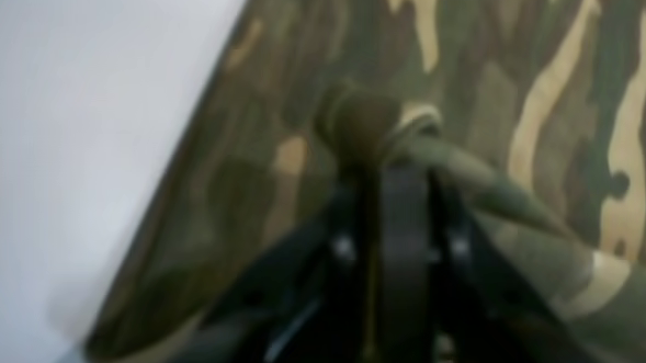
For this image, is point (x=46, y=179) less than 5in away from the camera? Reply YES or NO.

NO

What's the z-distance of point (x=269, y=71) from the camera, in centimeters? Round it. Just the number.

17

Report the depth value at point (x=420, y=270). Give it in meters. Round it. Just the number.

0.10

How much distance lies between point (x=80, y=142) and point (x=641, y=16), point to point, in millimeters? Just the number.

178

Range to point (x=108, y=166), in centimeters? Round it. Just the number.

16

